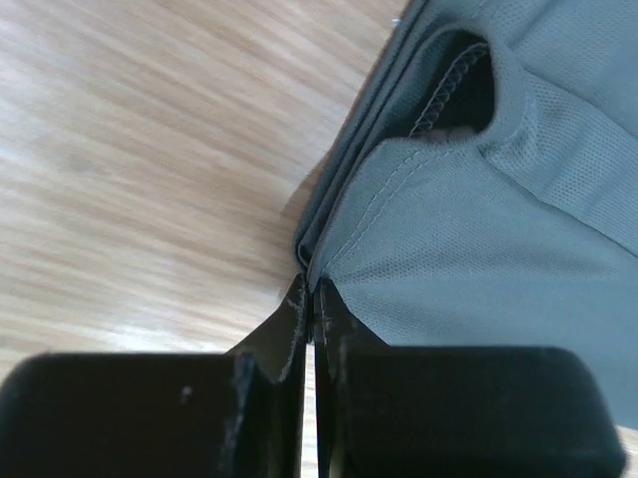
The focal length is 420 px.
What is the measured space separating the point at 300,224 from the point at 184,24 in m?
0.068

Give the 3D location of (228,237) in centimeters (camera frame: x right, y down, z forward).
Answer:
(-3.0, 0.0, 13.9)

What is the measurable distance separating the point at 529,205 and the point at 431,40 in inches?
3.04

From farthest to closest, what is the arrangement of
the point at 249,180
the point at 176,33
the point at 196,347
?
the point at 196,347, the point at 249,180, the point at 176,33

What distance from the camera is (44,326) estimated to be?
0.137 meters

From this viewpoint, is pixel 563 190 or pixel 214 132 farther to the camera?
pixel 563 190

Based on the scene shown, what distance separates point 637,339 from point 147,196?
25.6 centimetres

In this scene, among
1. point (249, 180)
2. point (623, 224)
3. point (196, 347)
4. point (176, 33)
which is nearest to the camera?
point (176, 33)

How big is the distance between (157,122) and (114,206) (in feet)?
0.096

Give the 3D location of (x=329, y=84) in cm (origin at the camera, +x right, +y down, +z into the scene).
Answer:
(0.3, -4.6, 12.4)

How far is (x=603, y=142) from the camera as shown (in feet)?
0.512

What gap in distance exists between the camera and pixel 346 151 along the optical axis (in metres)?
0.133

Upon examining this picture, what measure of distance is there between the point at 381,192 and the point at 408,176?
1.1 centimetres

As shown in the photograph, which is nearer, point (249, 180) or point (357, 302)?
point (249, 180)

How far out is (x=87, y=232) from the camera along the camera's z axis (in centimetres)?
12.6

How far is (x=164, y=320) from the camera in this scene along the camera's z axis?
0.148 m

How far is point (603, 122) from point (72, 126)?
17.8 centimetres

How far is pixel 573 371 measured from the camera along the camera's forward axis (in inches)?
1.33

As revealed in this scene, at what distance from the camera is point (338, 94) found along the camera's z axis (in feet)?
0.412

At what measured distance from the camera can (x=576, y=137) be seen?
0.498ft

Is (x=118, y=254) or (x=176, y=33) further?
(x=118, y=254)

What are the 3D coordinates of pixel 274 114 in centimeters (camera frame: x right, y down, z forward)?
(-1.3, -3.7, 12.4)

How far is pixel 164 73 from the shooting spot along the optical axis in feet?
0.366
